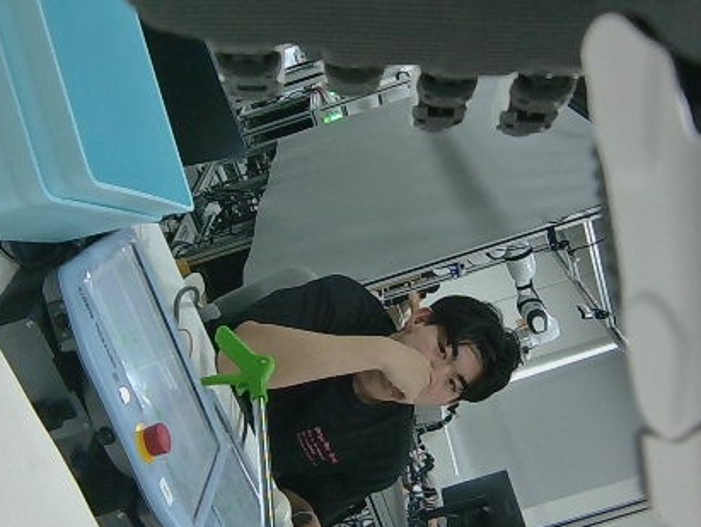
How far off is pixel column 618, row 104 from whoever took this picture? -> About 3.7 in.
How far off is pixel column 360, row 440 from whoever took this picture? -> About 63.1 in.
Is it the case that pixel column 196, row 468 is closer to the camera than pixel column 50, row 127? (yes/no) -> No.
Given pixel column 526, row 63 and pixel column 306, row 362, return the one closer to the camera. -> Pixel column 526, row 63.
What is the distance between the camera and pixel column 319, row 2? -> About 3.6 in.
